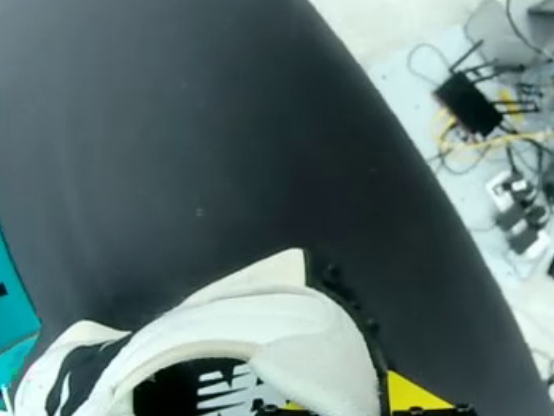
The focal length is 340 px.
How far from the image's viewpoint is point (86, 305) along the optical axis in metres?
0.275

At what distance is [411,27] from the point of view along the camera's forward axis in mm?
916

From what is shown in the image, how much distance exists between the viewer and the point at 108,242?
0.880 feet

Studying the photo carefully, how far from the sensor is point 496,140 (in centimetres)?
78.3

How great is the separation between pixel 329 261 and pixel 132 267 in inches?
6.50

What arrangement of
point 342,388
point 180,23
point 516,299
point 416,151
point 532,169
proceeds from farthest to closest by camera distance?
point 516,299
point 532,169
point 180,23
point 416,151
point 342,388

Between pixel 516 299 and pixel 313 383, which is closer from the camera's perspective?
pixel 313 383

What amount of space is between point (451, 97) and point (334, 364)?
925 mm

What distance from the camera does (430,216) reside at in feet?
0.744

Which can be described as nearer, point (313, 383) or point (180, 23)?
point (313, 383)

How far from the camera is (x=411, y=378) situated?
0.229 meters

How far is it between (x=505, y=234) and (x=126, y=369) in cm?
97.1

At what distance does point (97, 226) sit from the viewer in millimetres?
270

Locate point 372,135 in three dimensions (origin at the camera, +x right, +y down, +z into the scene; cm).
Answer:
(6.7, -5.4, 23.3)

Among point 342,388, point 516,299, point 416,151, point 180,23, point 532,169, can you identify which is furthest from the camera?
point 516,299

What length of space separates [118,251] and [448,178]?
0.829m

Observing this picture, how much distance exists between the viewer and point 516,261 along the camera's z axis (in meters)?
0.786

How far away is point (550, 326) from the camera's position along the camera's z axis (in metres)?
0.859

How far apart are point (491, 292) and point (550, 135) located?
0.810 meters

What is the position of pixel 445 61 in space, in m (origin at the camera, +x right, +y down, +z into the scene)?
(0.456, -0.449, 0.826)

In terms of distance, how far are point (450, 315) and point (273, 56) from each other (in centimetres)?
24.5

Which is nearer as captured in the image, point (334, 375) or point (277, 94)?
point (334, 375)

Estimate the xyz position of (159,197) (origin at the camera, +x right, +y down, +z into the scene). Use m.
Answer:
(-0.095, -0.010, 0.259)
